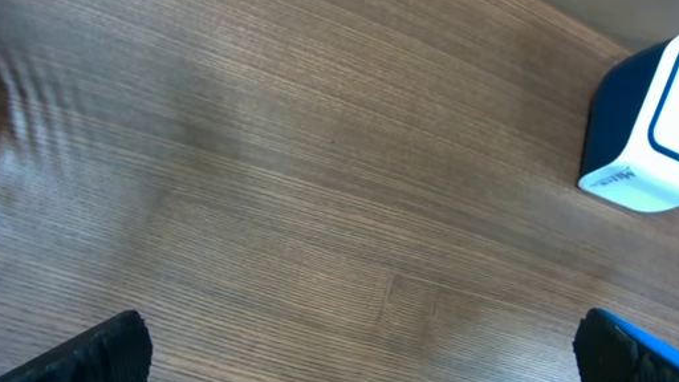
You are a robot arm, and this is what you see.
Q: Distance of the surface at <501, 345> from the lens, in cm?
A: 31.6 centimeters
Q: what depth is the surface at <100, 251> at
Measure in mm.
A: 267 millimeters
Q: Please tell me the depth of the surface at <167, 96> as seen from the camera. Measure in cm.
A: 29.3 centimeters
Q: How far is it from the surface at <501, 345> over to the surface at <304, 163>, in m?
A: 0.199 meters
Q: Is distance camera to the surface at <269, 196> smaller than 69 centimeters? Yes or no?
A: Yes
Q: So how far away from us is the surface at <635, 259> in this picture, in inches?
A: 14.1 inches
